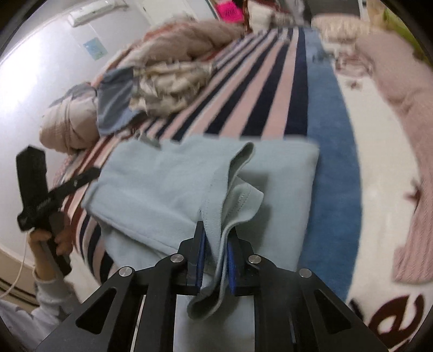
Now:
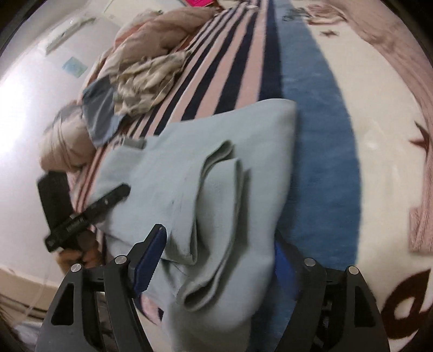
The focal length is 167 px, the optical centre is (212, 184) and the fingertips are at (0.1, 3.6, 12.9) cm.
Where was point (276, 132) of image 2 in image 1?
[299, 171]
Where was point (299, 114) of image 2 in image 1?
[320, 160]
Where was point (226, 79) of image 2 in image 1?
[253, 105]
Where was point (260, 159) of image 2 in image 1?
[282, 191]
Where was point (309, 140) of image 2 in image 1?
[325, 183]
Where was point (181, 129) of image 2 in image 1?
[205, 142]
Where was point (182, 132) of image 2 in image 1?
[205, 145]
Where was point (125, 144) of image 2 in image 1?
[142, 140]
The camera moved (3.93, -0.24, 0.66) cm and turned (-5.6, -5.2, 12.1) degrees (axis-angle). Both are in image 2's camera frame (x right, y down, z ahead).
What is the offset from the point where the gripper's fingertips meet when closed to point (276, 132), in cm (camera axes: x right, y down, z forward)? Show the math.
In image 1: (299, 171)
Lens distortion: too large to triangulate
Depth by eye ≈ 11.8 cm
Right of the camera ≈ 5.0 cm
Down from the camera ≈ -4.0 cm
From the fingertips = (right, down, depth) - fingertips = (5.0, -4.0, 11.8) - (0.1, 3.6, 12.9) = (4.9, -7.6, -1.1) cm
If I closed now, would that point be between the fingertips? no
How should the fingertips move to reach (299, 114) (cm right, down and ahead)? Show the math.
In image 1: (320, 160)
Lens distortion: too large to triangulate
Depth by eye ≈ 13.4 cm
Right of the camera ≈ 8.4 cm
Down from the camera ≈ -6.6 cm
From the fingertips = (right, down, depth) - fingertips = (8.4, -6.6, 13.4) - (0.1, 3.6, 12.9) = (8.3, -10.2, 0.5) cm
If I closed now, would that point be between the fingertips? no
